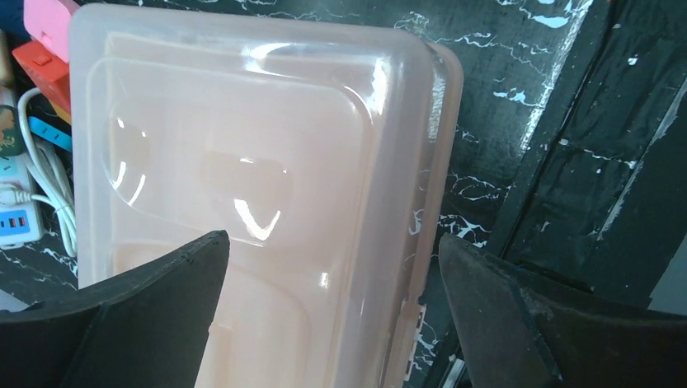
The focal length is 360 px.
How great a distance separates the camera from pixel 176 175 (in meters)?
0.180

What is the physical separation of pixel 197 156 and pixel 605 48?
1.063ft

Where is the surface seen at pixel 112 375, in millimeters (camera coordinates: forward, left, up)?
(73, 49, -38)

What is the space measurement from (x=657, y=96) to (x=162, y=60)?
35.8 centimetres

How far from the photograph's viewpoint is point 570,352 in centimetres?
6.5

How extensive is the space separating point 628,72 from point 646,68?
0.44 inches

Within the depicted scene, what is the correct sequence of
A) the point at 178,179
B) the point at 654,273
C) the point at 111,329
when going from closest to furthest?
the point at 111,329 → the point at 178,179 → the point at 654,273

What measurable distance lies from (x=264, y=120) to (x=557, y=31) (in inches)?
10.72

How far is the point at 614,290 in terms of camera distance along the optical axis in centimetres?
32.0

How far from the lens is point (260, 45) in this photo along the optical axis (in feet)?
0.504

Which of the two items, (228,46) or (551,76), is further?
(551,76)

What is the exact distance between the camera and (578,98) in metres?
0.303

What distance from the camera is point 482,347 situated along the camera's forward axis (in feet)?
0.342

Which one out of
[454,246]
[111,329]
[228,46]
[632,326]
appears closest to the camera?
[632,326]

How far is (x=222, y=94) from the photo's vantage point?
16.5cm

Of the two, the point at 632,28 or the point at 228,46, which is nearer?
the point at 228,46

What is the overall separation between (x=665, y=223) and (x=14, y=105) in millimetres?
668

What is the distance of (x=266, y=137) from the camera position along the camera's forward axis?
0.531 ft

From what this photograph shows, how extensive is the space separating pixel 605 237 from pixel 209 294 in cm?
33.7

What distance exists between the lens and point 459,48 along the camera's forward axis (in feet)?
1.048

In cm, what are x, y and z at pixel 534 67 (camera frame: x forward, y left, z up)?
(30.6, -16.3, 10.8)

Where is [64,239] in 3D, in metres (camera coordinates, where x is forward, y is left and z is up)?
(0.460, 0.370, -0.060)

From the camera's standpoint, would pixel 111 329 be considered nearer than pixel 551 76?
Yes
